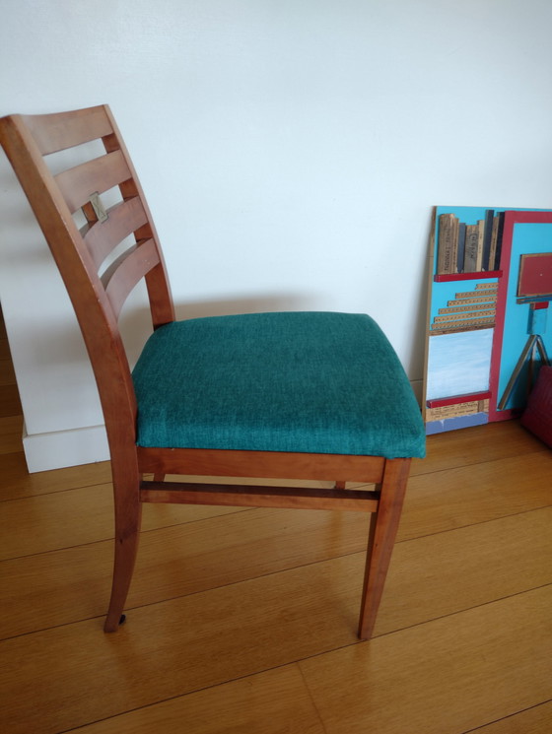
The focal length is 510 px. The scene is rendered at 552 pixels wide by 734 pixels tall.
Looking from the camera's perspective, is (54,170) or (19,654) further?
(54,170)

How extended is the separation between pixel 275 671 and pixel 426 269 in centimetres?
106

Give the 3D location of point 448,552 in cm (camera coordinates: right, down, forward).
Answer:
(36, 39, 108)

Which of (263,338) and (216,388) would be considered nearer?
(216,388)

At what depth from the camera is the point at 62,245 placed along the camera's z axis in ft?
2.01

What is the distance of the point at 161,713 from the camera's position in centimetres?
78

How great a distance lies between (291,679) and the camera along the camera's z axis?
2.74ft

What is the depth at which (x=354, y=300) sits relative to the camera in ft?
4.61

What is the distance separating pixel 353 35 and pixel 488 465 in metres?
1.10

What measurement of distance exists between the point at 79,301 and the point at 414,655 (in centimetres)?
79

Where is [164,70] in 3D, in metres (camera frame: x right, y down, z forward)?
(-0.23, -0.62, 1.06)

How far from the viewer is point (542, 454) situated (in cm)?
141

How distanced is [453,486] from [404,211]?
0.72m

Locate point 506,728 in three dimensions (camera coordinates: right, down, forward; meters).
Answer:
(0.34, 0.54, 0.76)

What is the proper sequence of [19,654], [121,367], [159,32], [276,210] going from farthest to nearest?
[276,210] > [159,32] > [19,654] > [121,367]

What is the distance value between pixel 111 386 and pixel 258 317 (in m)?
0.39

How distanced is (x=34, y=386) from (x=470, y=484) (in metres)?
1.11

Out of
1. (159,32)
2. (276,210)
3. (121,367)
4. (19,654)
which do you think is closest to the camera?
(121,367)

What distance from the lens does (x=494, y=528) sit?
3.76 feet

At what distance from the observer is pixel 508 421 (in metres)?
1.58

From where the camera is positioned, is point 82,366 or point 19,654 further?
point 82,366

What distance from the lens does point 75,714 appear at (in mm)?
782

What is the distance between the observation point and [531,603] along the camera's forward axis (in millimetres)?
965
